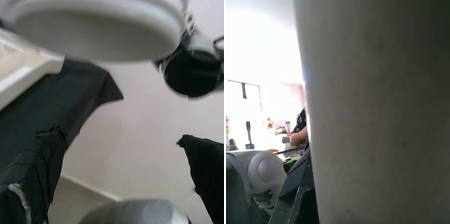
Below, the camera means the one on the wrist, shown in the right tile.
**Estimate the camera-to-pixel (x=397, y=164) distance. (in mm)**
Approximately 48 millimeters

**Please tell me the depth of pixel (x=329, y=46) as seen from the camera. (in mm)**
Approximately 43 millimeters

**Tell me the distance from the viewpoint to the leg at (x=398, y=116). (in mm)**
Approximately 43 millimeters

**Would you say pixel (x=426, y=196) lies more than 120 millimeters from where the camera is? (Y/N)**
N

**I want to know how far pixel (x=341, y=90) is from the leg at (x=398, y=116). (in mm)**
Approximately 15 millimeters

